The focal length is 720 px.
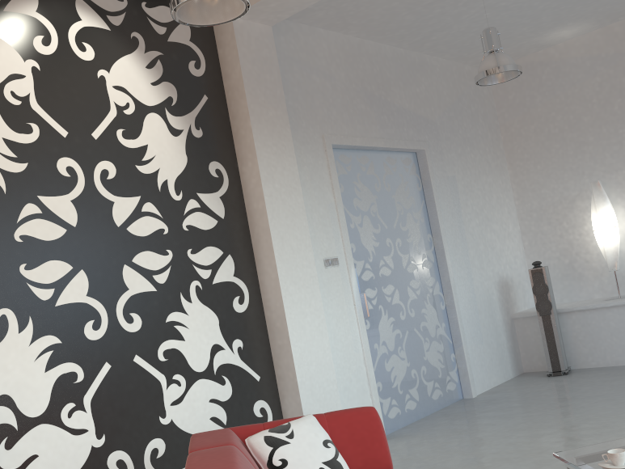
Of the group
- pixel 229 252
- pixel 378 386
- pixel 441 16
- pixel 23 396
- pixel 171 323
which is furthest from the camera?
pixel 441 16

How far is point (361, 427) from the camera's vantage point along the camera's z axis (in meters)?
3.48

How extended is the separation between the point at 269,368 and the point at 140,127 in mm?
1842

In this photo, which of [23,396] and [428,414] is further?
[428,414]

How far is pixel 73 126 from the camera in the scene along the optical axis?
425cm

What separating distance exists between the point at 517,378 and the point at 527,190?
2206mm

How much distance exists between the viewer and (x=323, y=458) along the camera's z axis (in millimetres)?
3247

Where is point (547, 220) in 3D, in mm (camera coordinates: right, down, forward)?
(2690, -162, 8094)

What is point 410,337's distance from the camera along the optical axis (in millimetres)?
6466

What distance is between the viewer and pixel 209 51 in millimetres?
5163

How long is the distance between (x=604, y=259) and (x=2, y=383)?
6.23 meters

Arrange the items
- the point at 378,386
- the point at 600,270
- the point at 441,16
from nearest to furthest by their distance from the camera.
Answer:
the point at 378,386 → the point at 441,16 → the point at 600,270

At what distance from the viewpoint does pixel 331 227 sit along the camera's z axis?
19.0ft

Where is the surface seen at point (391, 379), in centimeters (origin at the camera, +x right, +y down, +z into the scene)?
(69, 125, 615)

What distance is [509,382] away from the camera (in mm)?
7295

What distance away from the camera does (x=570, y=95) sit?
783 cm

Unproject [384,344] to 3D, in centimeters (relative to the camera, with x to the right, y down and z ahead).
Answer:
(62, 95, 617)

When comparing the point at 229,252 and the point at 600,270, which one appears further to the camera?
the point at 600,270

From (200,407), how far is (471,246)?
3860 millimetres

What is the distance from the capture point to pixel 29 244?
392 centimetres

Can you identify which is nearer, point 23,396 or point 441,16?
point 23,396

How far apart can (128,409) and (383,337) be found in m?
2.62

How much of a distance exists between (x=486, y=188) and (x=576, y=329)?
179 cm
